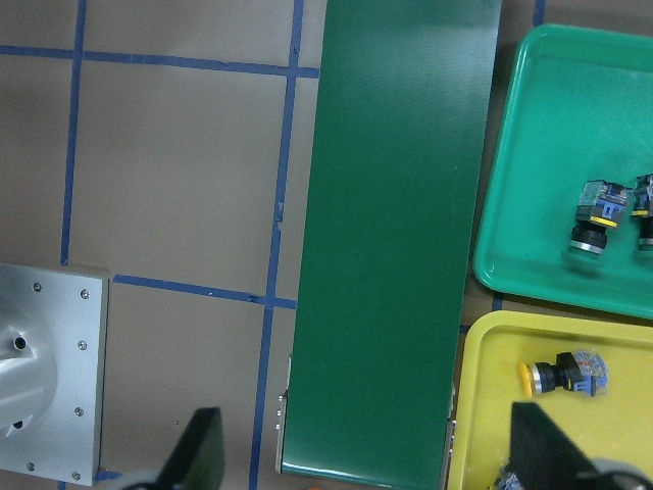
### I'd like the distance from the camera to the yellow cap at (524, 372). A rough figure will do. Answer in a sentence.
Judging by eye, the yellow cap at (524, 372) is 0.46 m from the camera.

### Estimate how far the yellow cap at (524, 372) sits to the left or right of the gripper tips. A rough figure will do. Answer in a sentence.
The left-right offset of the yellow cap at (524, 372) with respect to the end effector is 0.18 m right.

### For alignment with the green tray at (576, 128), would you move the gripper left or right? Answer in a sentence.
Measured against the claw, the green tray lies right.

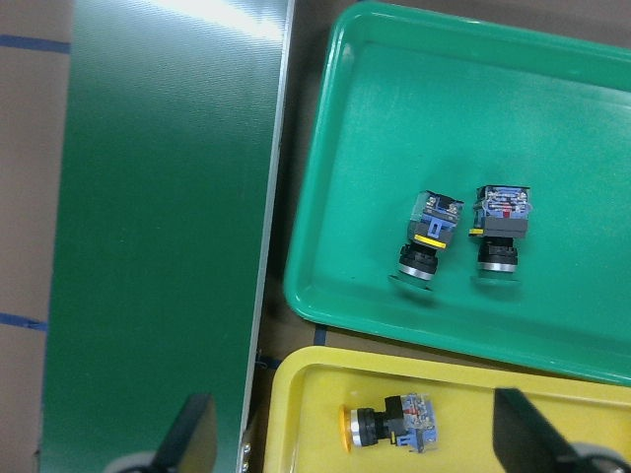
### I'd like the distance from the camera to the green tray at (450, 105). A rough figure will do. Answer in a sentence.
Judging by eye, the green tray is 0.37 m from the camera.

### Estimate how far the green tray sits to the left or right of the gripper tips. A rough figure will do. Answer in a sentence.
The left-right offset of the green tray with respect to the end effector is 0.09 m right.

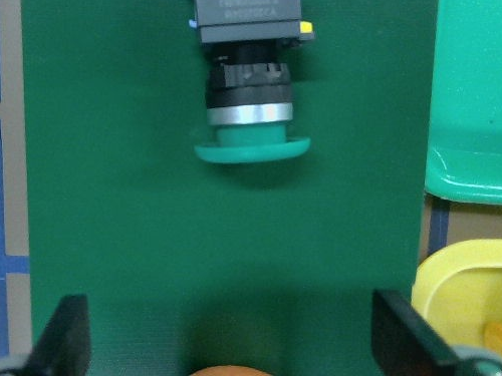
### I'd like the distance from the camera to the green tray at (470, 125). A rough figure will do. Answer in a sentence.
Judging by eye, the green tray at (470, 125) is 0.24 m from the camera.

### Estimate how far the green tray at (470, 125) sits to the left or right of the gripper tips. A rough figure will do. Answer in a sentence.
The left-right offset of the green tray at (470, 125) with respect to the end effector is 0.13 m right.

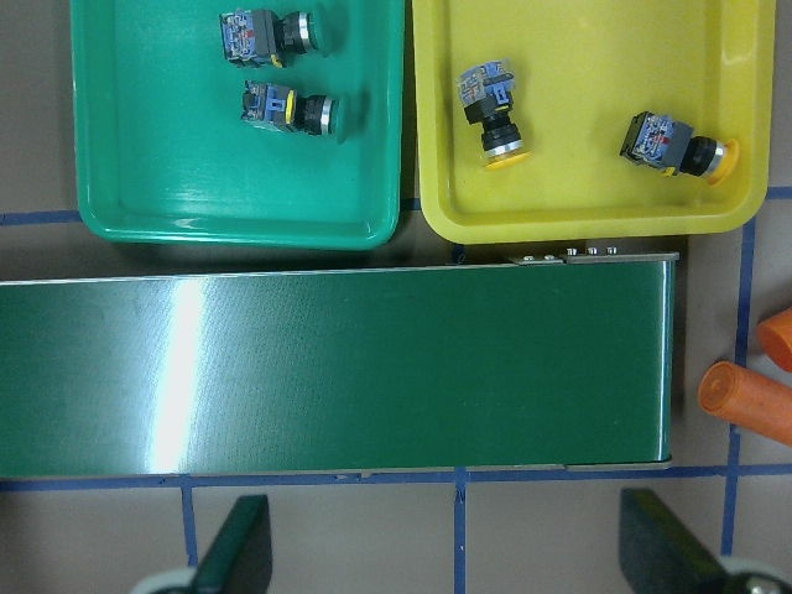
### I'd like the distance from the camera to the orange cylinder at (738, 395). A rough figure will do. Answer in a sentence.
Judging by eye, the orange cylinder at (738, 395) is 0.45 m from the camera.

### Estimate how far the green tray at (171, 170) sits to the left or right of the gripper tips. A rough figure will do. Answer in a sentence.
The left-right offset of the green tray at (171, 170) with respect to the end effector is 0.20 m left.

